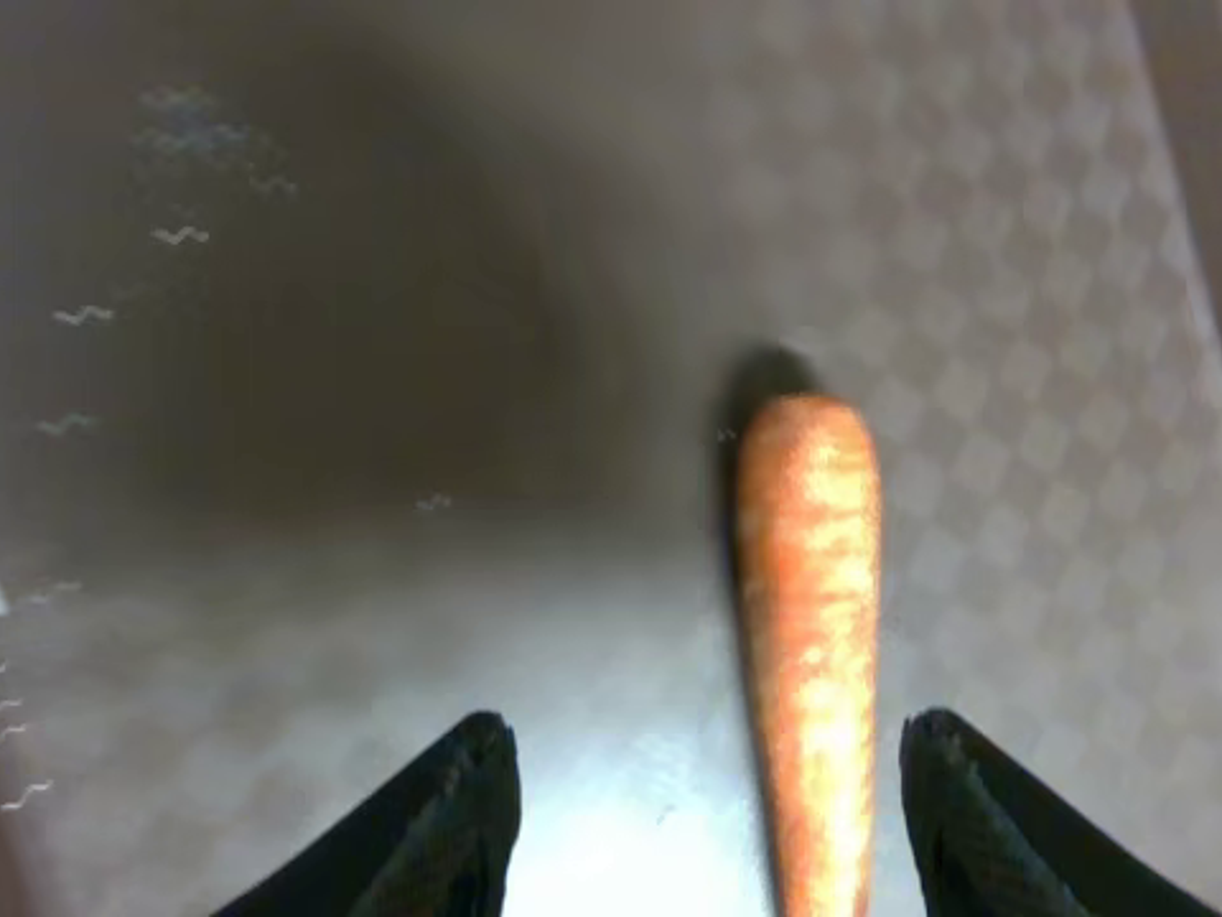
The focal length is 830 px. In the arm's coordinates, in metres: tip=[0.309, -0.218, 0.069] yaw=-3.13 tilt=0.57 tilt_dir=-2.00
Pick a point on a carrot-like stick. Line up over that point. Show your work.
Carrot-like stick: pixel (808, 467)
Where the gripper would land: (600, 643)
Gap right in the picture ≈ 0.034 m
Gap up in the picture ≈ 0.036 m
Picture right, in the arm's axes = (cos(yaw), sin(yaw)) = (cos(-3.13), sin(-3.13)) = (-1.000, -0.012)
Picture up, in the arm's axes = (-sin(yaw), cos(yaw)) = (0.012, -1.000)
Move = gap right * picture right + gap up * picture up = 0.034 * (-1.000, -0.012) + 0.036 * (0.012, -1.000) = (-0.034, -0.036) m
Target = tip + move = (0.309, -0.218) + (-0.034, -0.036) = (0.275, -0.254) m
Length of the move = sqrt((-0.034)^2 + (-0.036)^2) = 0.050 m
Already lined up (within 0.02 m)? 0.050 >= 0.02, so no
